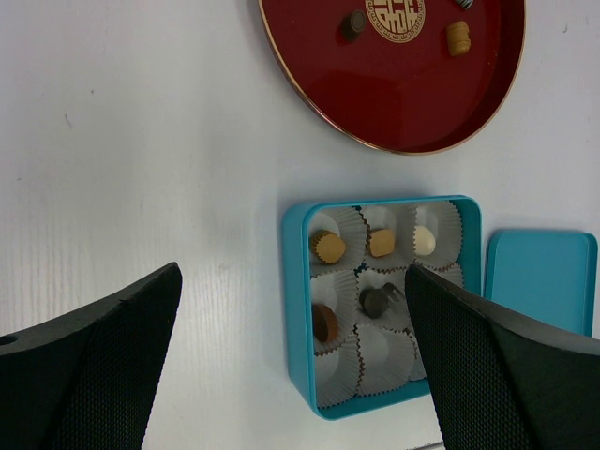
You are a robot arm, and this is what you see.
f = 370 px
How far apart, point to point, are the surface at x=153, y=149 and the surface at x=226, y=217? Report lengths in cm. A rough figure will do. 8 cm
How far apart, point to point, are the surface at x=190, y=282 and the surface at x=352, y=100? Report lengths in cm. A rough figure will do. 22 cm
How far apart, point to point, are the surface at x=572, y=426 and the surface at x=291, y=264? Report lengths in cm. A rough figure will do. 26 cm
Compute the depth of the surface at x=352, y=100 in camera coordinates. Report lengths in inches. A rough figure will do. 14 in
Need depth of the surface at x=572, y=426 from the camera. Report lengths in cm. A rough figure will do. 6 cm
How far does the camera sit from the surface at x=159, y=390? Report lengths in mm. 311 mm
